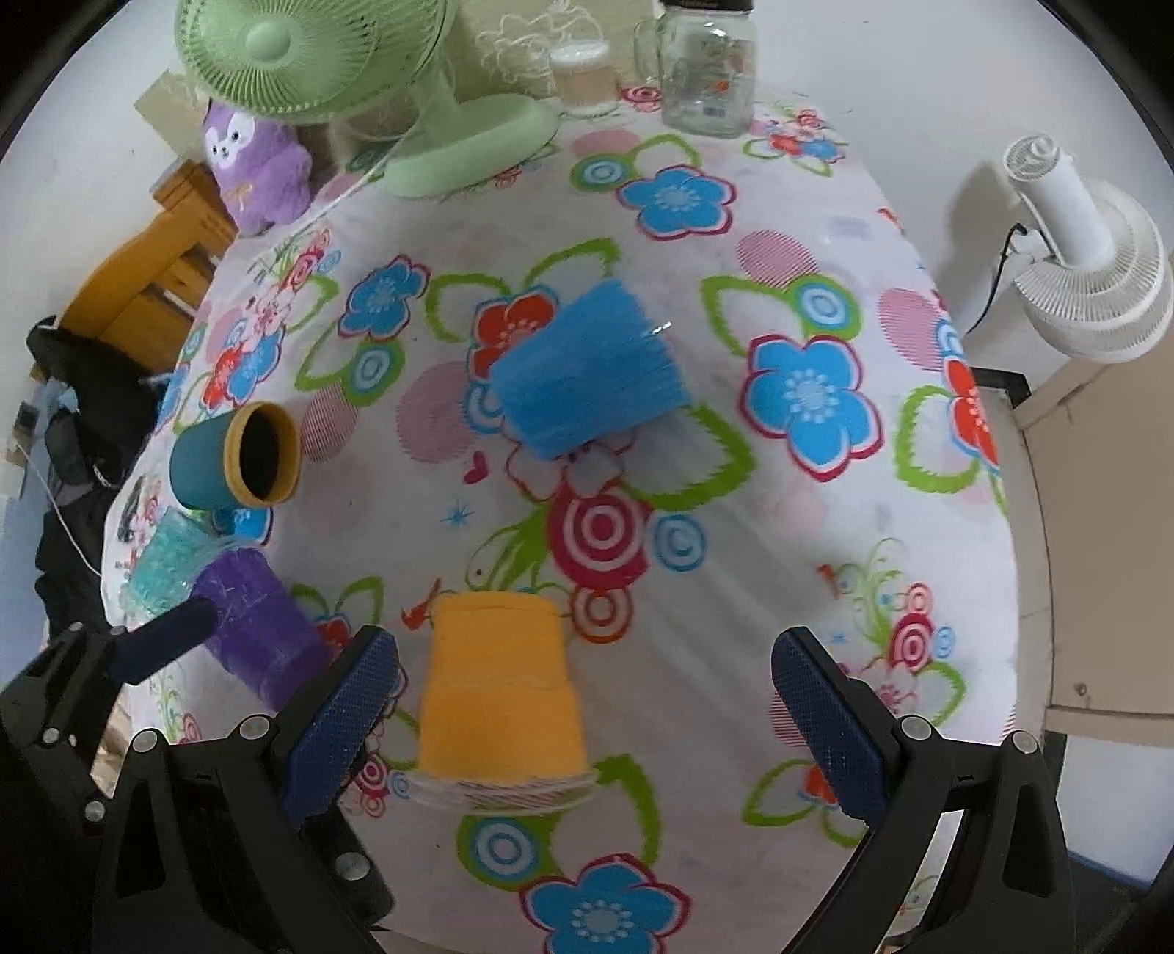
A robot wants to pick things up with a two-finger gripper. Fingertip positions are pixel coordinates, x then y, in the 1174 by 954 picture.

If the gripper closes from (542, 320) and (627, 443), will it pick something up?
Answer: Yes

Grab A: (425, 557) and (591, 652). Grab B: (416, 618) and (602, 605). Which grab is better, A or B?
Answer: B

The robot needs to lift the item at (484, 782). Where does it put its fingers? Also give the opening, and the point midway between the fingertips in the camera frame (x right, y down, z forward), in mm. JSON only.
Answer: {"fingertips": [[417, 659], [610, 743]], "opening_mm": 85, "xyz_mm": [-30, 78, 161]}

